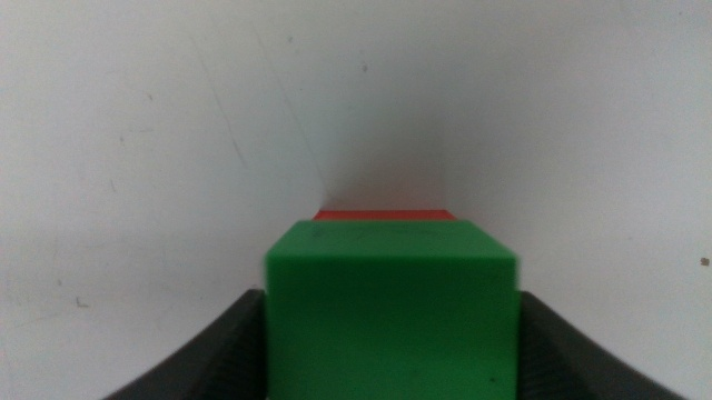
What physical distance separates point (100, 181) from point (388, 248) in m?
0.126

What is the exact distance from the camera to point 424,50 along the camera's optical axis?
18.5 centimetres

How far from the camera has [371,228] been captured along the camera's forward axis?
14.6 centimetres

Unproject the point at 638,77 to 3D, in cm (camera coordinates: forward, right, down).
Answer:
(18.5, 10.6, -4.6)

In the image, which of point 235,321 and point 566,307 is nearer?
point 235,321

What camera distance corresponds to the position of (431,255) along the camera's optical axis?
0.349 ft

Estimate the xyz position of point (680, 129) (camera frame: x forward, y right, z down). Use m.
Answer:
(0.186, 0.122, -0.027)

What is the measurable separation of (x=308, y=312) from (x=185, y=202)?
103mm

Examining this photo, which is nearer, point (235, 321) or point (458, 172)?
point (235, 321)

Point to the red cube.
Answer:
(384, 215)

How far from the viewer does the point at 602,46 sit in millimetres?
184

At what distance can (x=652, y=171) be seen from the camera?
18.7 cm

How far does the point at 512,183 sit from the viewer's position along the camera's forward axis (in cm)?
18.7

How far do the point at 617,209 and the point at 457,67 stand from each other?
80 millimetres

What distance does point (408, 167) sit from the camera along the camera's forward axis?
0.187 m

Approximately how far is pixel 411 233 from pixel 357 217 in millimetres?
50

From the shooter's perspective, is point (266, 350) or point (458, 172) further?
point (458, 172)

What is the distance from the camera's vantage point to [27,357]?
193 millimetres
